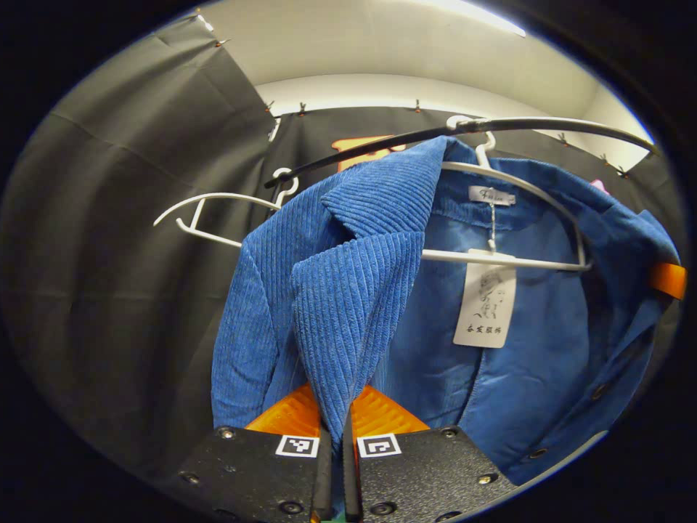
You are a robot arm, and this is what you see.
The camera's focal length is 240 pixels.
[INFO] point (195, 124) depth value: 18.7 in.
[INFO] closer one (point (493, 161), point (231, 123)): Point (493, 161).
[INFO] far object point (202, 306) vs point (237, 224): Point (237, 224).
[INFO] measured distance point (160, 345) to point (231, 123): 33.9 in.
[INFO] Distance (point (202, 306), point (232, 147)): 25.1 in.
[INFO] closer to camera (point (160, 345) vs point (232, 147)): Point (160, 345).
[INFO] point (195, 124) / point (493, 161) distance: 30.4 in.
